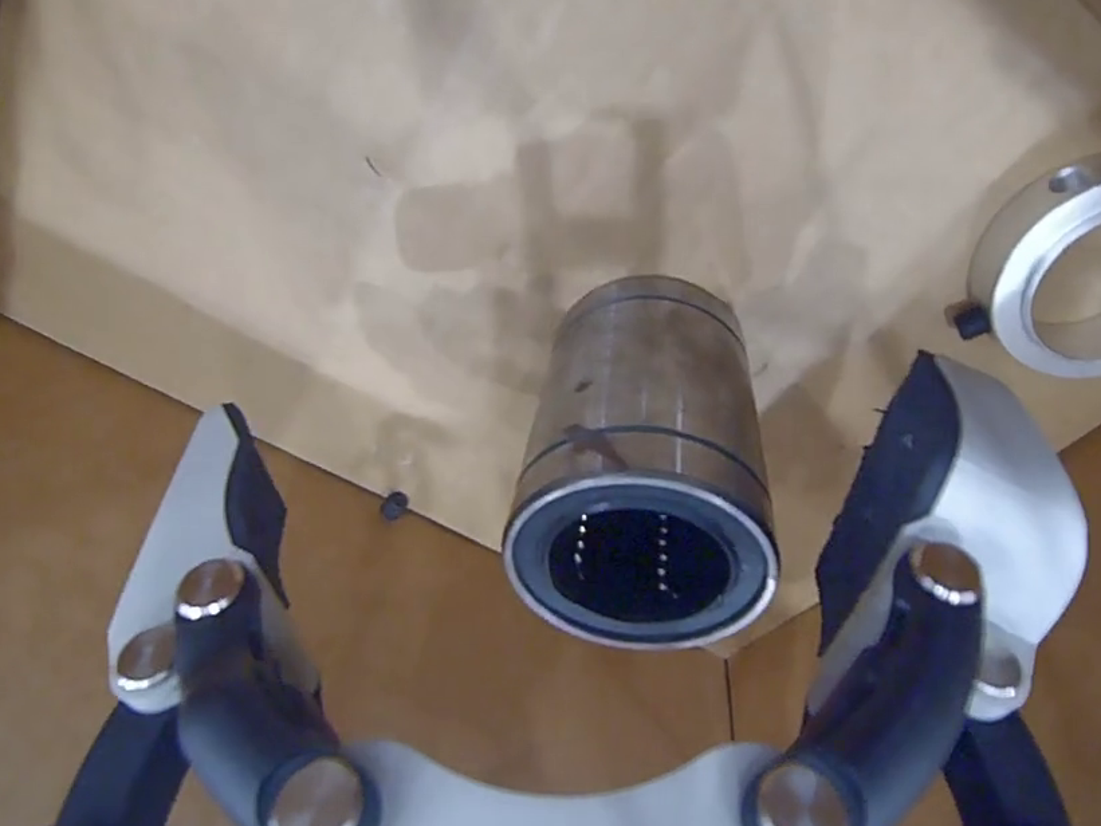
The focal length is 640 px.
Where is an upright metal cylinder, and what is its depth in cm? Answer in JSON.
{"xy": [636, 455], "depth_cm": 11.4}
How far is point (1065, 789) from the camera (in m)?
0.134
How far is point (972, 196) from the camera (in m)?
0.135
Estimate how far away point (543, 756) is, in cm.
18.7
